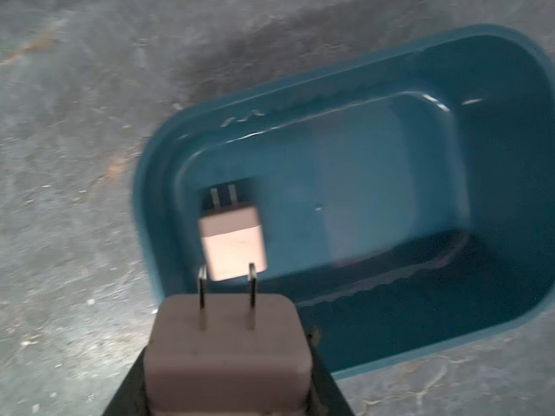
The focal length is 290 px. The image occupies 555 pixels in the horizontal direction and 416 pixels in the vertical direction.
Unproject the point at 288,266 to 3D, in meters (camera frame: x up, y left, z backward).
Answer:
(-0.044, -0.007, -0.240)

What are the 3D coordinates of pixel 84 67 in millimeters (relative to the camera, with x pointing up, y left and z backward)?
(98, 143, -190)

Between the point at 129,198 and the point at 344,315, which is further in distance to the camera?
the point at 344,315

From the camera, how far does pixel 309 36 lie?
0.732 ft

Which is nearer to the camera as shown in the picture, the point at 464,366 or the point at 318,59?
the point at 318,59

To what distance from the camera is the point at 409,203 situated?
0.838ft

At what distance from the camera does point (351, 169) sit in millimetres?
242

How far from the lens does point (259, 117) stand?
0.22m

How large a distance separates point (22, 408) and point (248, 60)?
324 mm

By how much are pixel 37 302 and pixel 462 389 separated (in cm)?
36.6

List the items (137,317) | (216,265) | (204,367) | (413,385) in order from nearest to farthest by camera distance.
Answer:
(204,367) → (216,265) → (137,317) → (413,385)

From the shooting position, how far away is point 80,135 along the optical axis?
194 millimetres

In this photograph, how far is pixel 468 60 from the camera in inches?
8.06

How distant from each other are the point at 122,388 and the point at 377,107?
236 millimetres

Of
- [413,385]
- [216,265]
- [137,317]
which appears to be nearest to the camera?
[216,265]

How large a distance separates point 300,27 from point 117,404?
0.24 metres

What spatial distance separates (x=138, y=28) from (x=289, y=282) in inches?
8.54

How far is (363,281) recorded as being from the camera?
25.4 cm

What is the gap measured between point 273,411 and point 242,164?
0.558ft

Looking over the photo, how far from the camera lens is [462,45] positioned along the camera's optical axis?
0.18 meters

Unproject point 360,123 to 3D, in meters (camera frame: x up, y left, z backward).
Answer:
(0.061, -0.061, -0.239)

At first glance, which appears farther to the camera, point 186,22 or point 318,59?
point 318,59

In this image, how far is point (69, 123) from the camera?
7.54 inches
